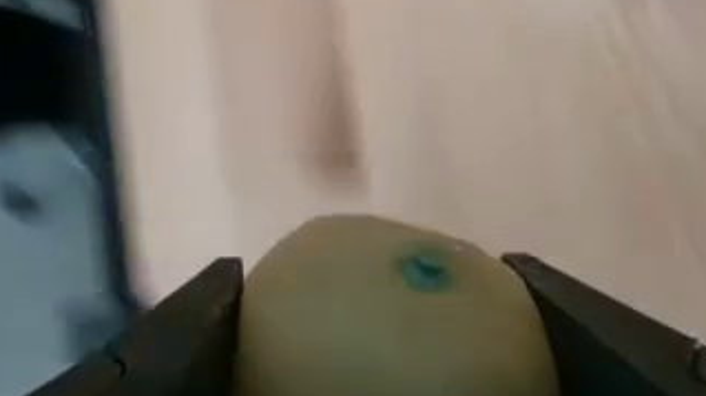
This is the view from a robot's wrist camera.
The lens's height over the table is 16.4 cm.
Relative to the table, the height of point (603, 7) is 0.0 cm.
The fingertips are 7.1 cm off the table.
